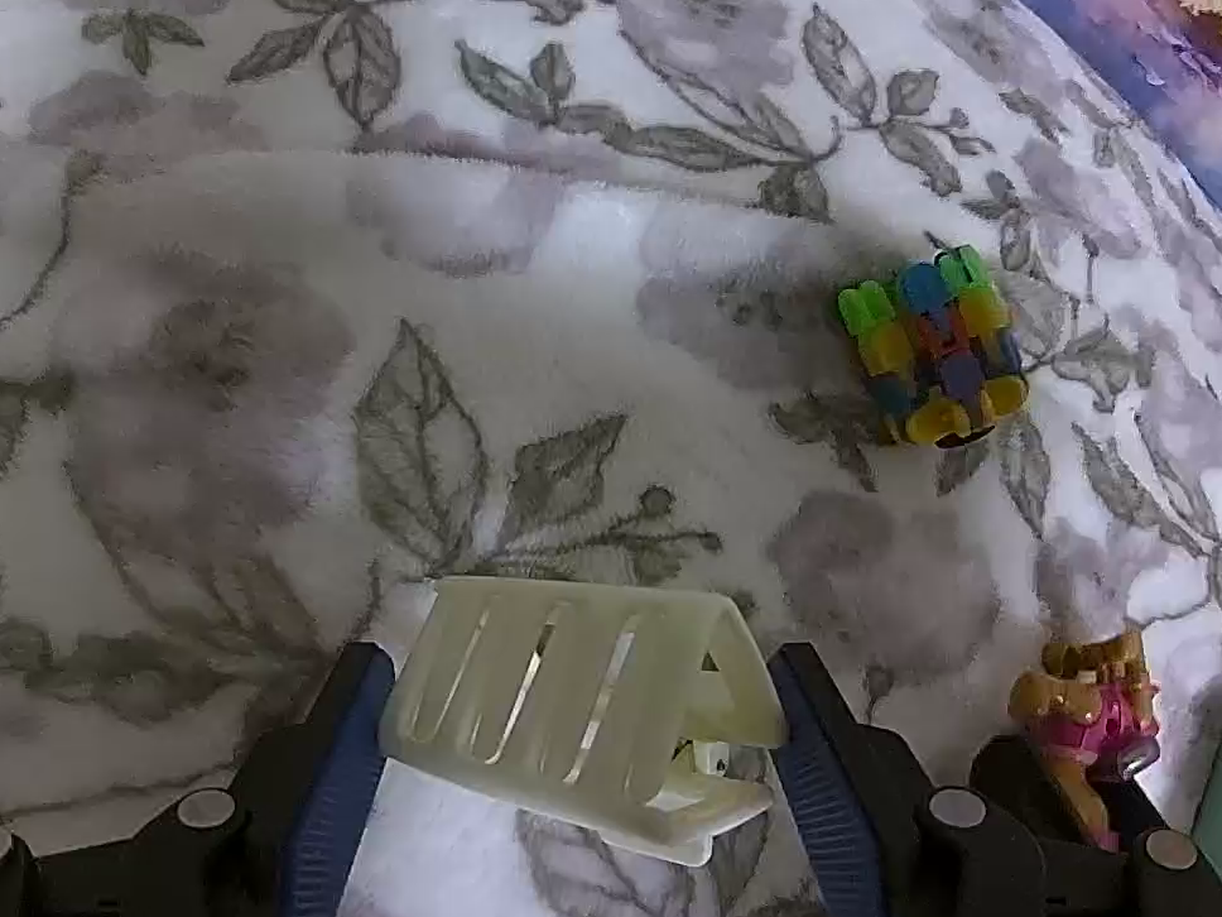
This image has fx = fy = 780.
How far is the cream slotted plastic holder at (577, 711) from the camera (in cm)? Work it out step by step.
Physical span ~ 3.1 cm
Edge pixels: (554, 817), (640, 587)
Span in the image = sqrt((640 - 554)**2 + (817 - 587)**2) = 246 px
Distance = focal length * physical span / span in the image = 780 * 3.1 / 246 = 9.8 cm
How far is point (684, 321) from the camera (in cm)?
17.2
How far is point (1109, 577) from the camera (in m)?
0.19
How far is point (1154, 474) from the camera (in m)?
0.20
